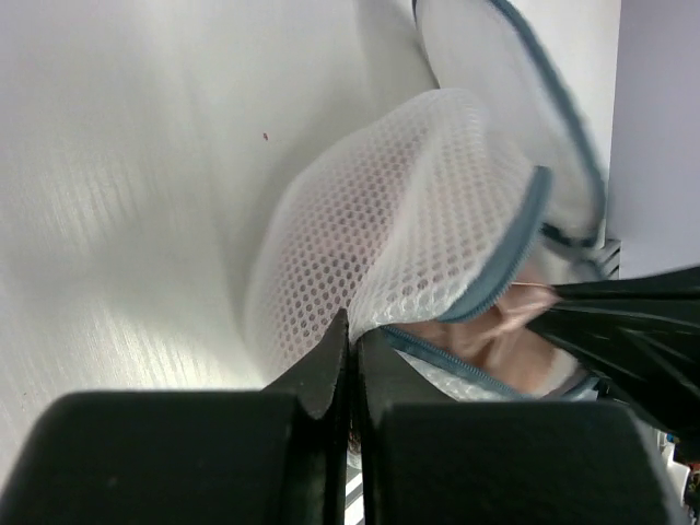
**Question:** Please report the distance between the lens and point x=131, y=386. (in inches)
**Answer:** About 7.1 inches.

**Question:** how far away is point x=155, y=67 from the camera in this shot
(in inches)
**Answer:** About 6.6 inches.

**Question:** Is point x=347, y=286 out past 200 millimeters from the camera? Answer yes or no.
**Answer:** No.

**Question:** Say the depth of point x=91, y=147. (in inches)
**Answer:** About 6.2 inches.

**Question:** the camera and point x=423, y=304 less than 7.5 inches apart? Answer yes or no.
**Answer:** Yes.

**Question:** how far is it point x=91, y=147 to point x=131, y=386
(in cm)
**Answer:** About 9.8 centimeters.

